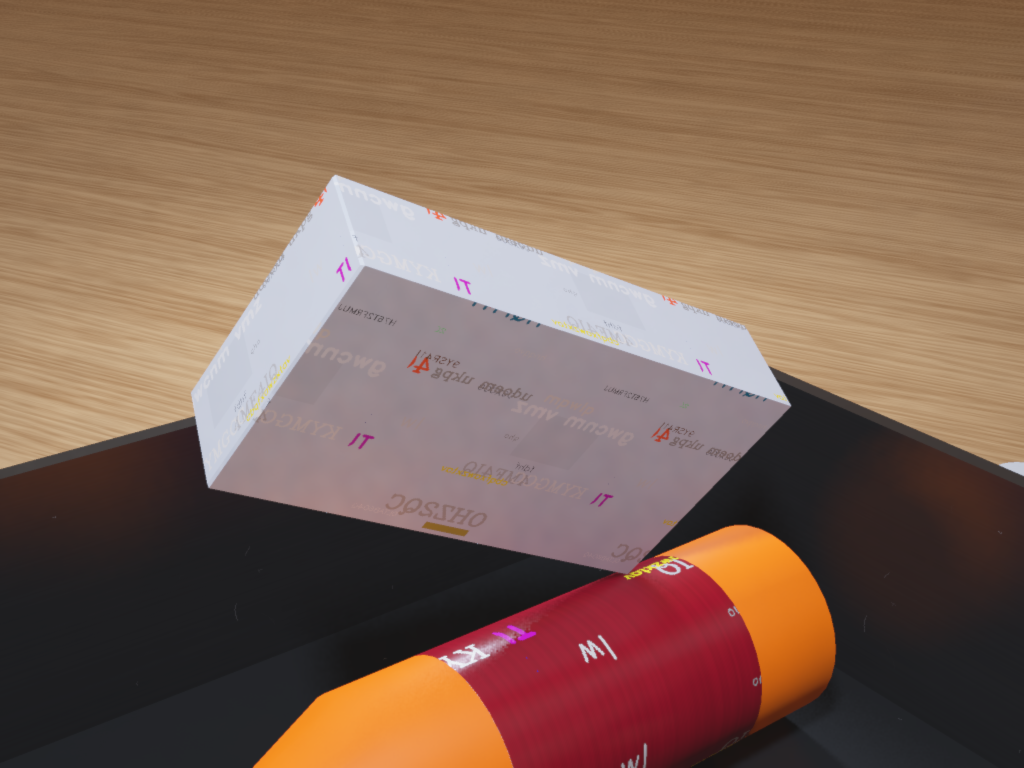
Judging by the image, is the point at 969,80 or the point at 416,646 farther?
the point at 969,80

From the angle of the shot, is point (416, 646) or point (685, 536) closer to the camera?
point (416, 646)

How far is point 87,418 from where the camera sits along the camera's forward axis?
821 millimetres

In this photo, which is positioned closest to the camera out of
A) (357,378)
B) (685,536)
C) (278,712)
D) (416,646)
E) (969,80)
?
(357,378)

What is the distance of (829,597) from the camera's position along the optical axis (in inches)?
23.08

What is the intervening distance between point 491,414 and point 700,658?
5.02 inches

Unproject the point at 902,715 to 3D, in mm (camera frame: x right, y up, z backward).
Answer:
(157, -134, -564)

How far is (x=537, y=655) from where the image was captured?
0.471 metres

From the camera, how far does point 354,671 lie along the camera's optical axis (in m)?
0.589

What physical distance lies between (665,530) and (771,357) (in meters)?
0.426

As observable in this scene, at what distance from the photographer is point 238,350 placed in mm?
427

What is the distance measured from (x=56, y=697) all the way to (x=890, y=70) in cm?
149.9

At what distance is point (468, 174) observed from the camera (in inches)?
51.79

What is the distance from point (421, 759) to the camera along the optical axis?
43.3cm

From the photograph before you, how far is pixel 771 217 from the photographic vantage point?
1196mm

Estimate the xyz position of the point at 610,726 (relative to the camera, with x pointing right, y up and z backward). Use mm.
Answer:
(33, -115, -468)

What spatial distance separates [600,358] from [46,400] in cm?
51.5

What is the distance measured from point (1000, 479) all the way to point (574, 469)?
15.8cm

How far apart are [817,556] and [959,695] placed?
0.080m

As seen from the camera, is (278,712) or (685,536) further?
(685,536)

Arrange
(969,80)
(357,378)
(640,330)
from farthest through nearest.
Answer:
1. (969,80)
2. (640,330)
3. (357,378)

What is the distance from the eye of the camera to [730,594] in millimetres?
513

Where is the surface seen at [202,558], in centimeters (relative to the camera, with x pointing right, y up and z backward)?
(-12.4, -7.0, -55.9)
